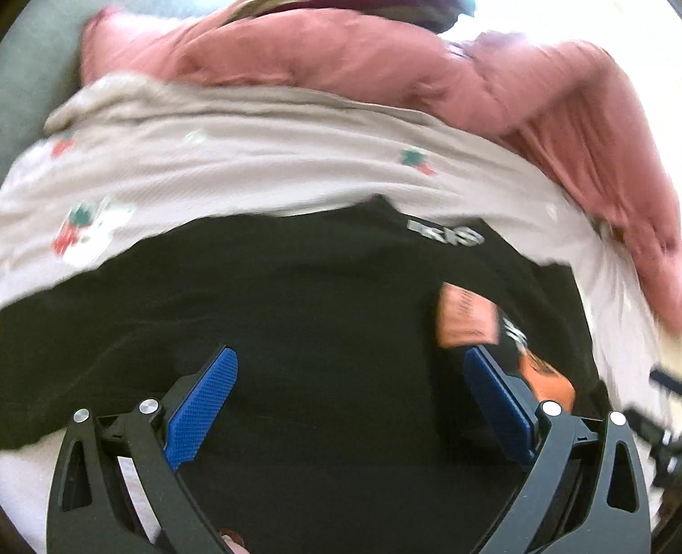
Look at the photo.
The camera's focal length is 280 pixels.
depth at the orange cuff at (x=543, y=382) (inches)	5.9
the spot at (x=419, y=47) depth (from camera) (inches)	13.5
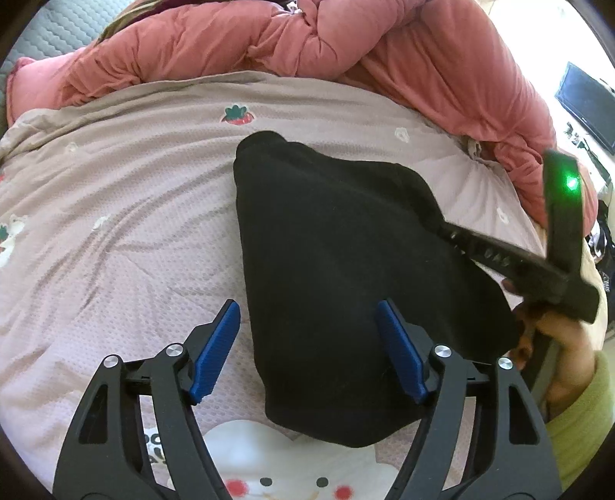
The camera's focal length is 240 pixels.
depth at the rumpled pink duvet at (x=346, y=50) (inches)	12.6
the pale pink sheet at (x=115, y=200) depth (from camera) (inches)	7.5
